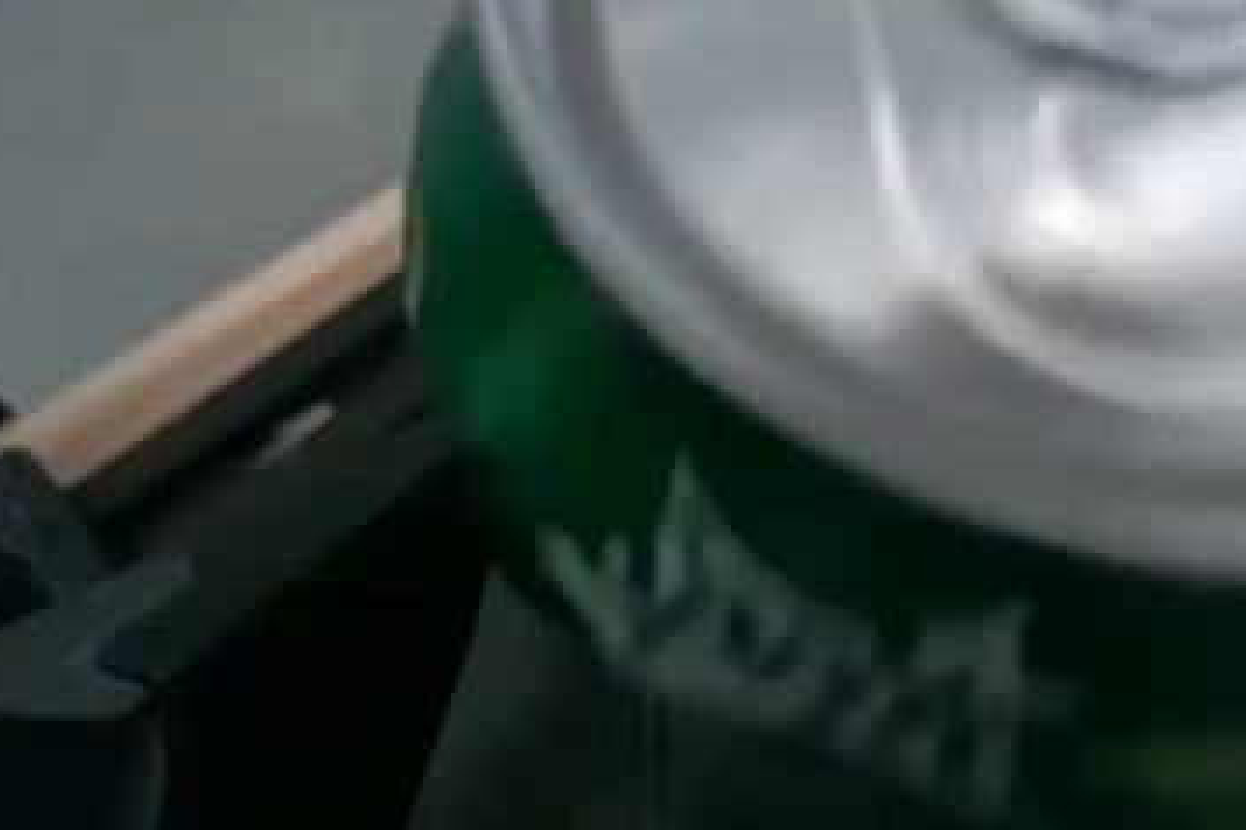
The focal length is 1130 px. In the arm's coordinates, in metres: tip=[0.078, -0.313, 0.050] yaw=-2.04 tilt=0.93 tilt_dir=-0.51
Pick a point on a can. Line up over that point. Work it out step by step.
Can: at (1097, 183)
Going straight down, the gripper lands at: (888, 452)
Error right in the picture ~ 0.004 m
Error up in the picture ~ -0.004 m
Picture right, in the arm's axes = (cos(yaw), sin(yaw)) = (cos(-2.04), sin(-2.04)) = (-0.452, -0.892)
Picture up, in the arm's axes = (-sin(yaw), cos(yaw)) = (0.892, -0.452)
Move = error right * picture right + error up * picture up = 0.004 * (-0.452, -0.892) + (-0.004) * (0.892, -0.452) = (-0.005, -0.002) m
Goal = tip + move = (0.078, -0.313) + (-0.005, -0.002) = (0.073, -0.315) m
Length of the move = sqrt((-0.005)**2 + (-0.002)**2) = 0.005 m
Lined up already (within 0.02 m)? 0.005 < 0.02, so yes
